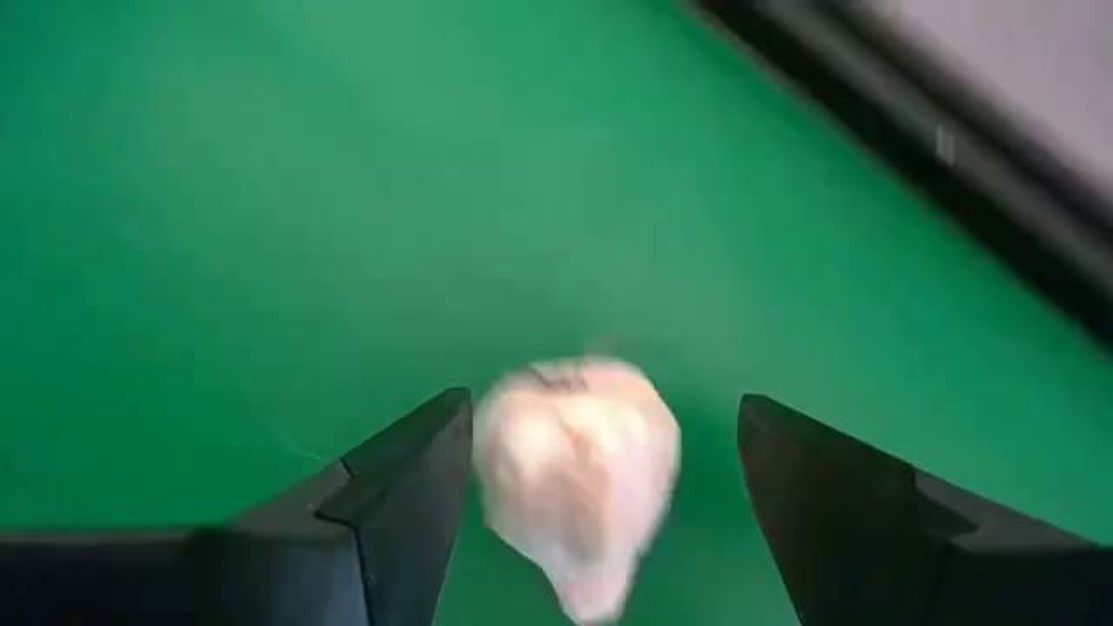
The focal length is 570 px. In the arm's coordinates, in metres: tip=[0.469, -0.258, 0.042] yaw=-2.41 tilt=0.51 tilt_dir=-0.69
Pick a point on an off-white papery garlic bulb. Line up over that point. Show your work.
Off-white papery garlic bulb: pixel (578, 432)
Going straight down, the gripper lands at: (612, 412)
Offset right in the picture ≈ -0.007 m
Offset up in the picture ≈ -0.003 m
Picture right, in the arm's axes = (cos(yaw), sin(yaw)) = (cos(-2.41), sin(-2.41)) = (-0.744, -0.668)
Picture up, in the arm's axes = (-sin(yaw), cos(yaw)) = (0.668, -0.744)
Move = offset right * picture right + offset up * picture up = -0.007 * (-0.744, -0.668) + (-0.003) * (0.668, -0.744) = (0.003, 0.007) m
Target = tip + move = (0.469, -0.258) + (0.003, 0.007) = (0.472, -0.251) m
Distance to move = sqrt(0.003^2 + 0.007^2) = 0.008 m
Already lined up (within 0.02 m)? 0.008 < 0.02, so yes
